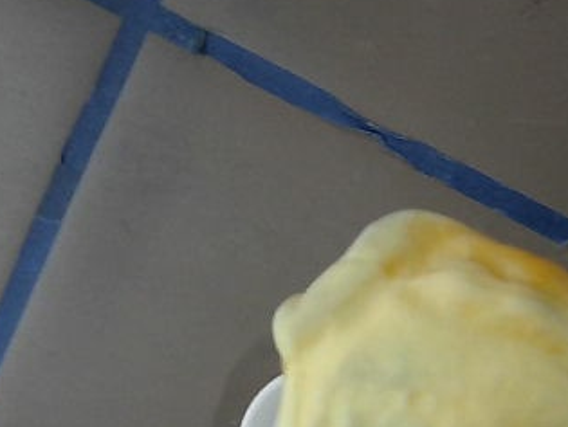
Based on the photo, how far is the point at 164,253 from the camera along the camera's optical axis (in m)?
0.316

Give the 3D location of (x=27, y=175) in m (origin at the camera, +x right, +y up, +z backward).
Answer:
(-0.094, 0.013, -0.320)

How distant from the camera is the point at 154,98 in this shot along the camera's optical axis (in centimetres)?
31.1

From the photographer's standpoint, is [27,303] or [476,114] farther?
[27,303]

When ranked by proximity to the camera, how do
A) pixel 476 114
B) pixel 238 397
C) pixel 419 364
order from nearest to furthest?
1. pixel 419 364
2. pixel 476 114
3. pixel 238 397

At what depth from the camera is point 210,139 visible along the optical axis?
1.017 feet

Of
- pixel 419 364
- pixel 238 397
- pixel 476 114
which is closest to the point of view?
pixel 419 364

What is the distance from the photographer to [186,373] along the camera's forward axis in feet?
1.048

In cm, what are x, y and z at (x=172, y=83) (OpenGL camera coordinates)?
(-3.9, 4.6, -31.0)

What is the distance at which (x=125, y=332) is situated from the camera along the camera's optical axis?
321 millimetres

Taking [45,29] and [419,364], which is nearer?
[419,364]

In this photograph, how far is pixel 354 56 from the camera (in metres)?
0.301

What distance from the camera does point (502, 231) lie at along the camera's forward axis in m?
0.299

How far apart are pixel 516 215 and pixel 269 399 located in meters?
0.113

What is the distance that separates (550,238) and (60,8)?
193mm

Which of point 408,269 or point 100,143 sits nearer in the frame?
point 408,269

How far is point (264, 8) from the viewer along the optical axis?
0.303 m

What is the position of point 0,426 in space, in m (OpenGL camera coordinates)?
(-0.110, -0.083, -0.331)

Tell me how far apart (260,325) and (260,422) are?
3.7cm

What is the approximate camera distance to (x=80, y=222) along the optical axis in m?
0.319

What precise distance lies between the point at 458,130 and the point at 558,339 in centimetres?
18.2

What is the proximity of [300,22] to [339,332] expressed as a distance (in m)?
0.189

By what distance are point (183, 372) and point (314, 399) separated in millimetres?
198
